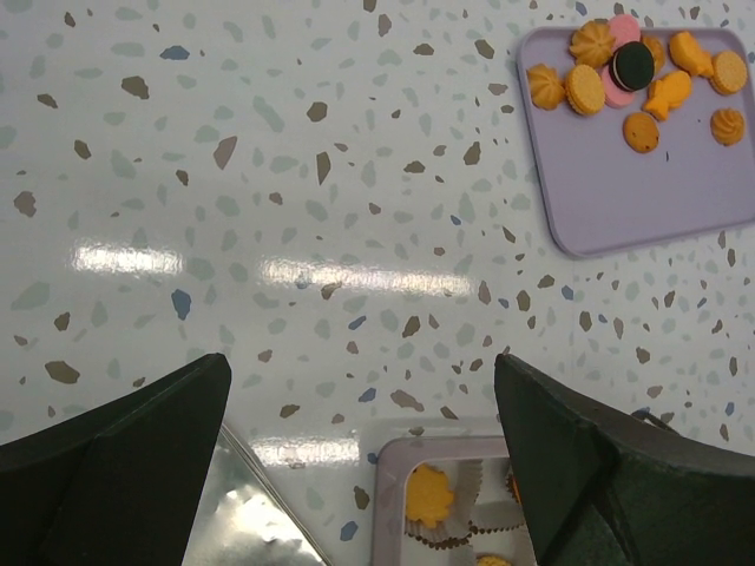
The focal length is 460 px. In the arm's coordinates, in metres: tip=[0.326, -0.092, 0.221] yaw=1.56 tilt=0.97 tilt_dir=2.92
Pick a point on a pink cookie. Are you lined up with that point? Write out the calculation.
Pink cookie: pixel (617, 99)
Spot straight below the gripper: (288, 345)
Offset right in the image ≈ 0.314 m
Offset up in the image ≈ 0.242 m
Image right, in the arm's axes = (cos(yaw), sin(yaw)) = (cos(1.56), sin(1.56)) = (0.011, 1.000)
Image up, in the arm's axes = (-sin(yaw), cos(yaw)) = (-1.000, 0.011)
Move = offset right × image right + offset up × image up = 0.314 × (0.011, 1.000) + 0.242 × (-1.000, 0.011) = (-0.239, 0.317) m
Goal = tip + move = (0.326, -0.092) + (-0.239, 0.317) = (0.087, 0.225) m
Distance to move = √((-0.239)² + 0.317²) = 0.397 m
Lined up (within 0.02 m)? 0.397 ≥ 0.02, so no
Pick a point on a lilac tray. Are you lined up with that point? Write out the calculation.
Lilac tray: pixel (615, 199)
Spot straight below the gripper: (288, 345)
Offset right in the image ≈ 0.313 m
Offset up in the image ≈ 0.142 m
Image right, in the arm's axes = (cos(yaw), sin(yaw)) = (cos(1.56), sin(1.56)) = (0.011, 1.000)
Image up, in the arm's axes = (-sin(yaw), cos(yaw)) = (-1.000, 0.011)
Move = offset right × image right + offset up × image up = 0.313 × (0.011, 1.000) + 0.142 × (-1.000, 0.011) = (-0.139, 0.315) m
Goal = tip + move = (0.326, -0.092) + (-0.139, 0.315) = (0.187, 0.223) m
Distance to move = √((-0.139)² + 0.315²) = 0.344 m
Lined up (within 0.02 m)? 0.344 ≥ 0.02, so no
